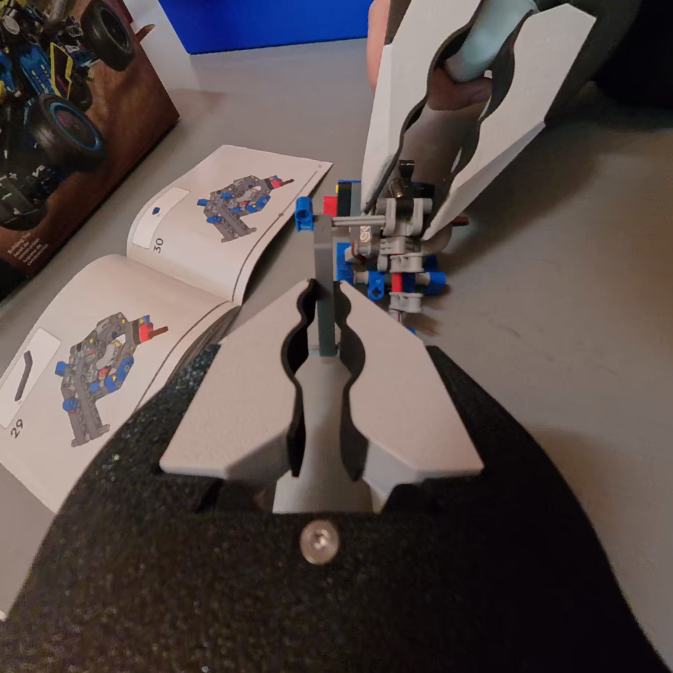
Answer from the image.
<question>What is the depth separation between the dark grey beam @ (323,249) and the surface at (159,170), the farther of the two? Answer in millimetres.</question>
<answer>128 mm</answer>
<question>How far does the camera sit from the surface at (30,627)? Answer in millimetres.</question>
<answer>45 mm</answer>
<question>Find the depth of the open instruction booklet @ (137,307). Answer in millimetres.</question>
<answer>184 mm</answer>
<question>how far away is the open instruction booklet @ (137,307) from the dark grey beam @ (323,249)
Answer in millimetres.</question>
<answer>122 mm</answer>
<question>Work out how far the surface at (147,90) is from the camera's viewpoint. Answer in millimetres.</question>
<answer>251 mm</answer>
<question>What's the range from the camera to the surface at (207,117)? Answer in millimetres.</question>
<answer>287 mm</answer>
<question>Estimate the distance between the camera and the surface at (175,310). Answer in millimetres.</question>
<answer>182 mm</answer>
